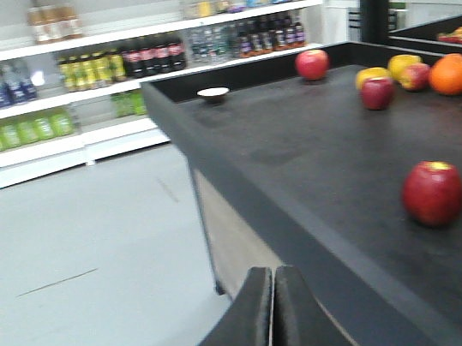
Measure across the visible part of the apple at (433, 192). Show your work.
Physical span ~ 8.6 cm
Edges: (433, 161), (433, 226)
Span in the image = 226 - 161 = 65 px
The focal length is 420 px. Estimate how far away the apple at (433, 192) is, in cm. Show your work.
Distance = focal length * physical span / span in the image = 420 * 8.6 / 65 = 55.6 cm
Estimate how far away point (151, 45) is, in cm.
291.6
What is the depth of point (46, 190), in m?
2.496
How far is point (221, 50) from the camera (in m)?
3.056
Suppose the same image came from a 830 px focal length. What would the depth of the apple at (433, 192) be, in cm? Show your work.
Distance = focal length * physical span / span in the image = 830 * 8.6 / 65 = 109.8 cm
